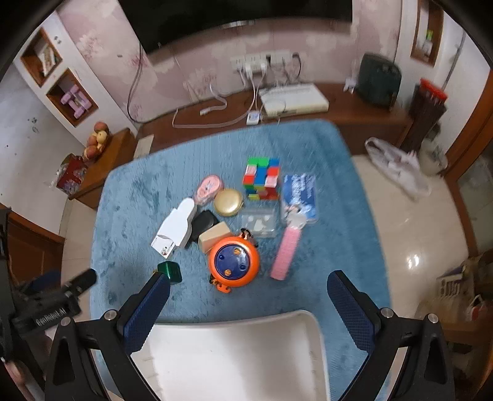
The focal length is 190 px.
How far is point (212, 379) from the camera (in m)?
0.234
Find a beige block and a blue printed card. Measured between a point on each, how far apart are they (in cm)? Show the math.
Beige block: pixel (214, 236), depth ≈ 28.9 cm
Blue printed card: pixel (300, 193), depth ≈ 29.5 cm
Difference in the image plane ≈ 15.2 cm
Depth difference = 29.5 − 28.9 = 0.6 cm
Distance = √(difference in the image plane² + depth difference²) = √(15.2² + 0.6²) = 15.2 cm
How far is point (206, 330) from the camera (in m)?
0.271
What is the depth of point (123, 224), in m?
0.382
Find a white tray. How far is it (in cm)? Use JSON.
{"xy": [240, 355], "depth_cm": 24.7}
